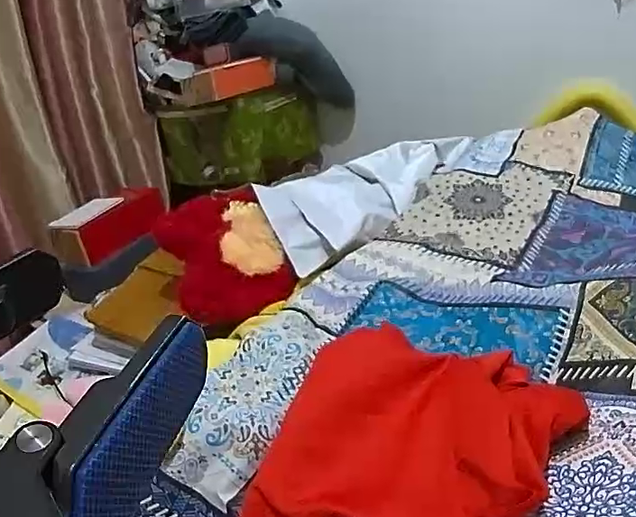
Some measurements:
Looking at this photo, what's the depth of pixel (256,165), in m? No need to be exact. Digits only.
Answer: 1.9
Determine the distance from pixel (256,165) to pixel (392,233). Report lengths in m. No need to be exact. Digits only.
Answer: 1.1
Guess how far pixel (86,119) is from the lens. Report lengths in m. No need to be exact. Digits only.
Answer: 1.9
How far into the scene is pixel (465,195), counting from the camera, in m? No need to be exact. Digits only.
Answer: 0.9
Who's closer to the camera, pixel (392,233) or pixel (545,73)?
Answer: pixel (392,233)
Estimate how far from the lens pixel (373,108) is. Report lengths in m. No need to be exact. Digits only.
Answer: 2.0
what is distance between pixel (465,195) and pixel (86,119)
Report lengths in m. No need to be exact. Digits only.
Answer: 1.5
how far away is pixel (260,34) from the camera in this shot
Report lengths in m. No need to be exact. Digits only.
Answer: 1.8
